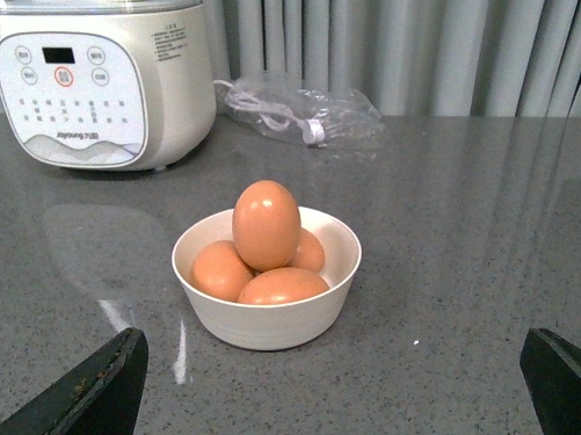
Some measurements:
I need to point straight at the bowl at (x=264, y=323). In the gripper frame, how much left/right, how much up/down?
You'd move 0.8 inches left and 3.9 inches down.
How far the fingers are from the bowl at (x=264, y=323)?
My estimate: 6.2 inches.
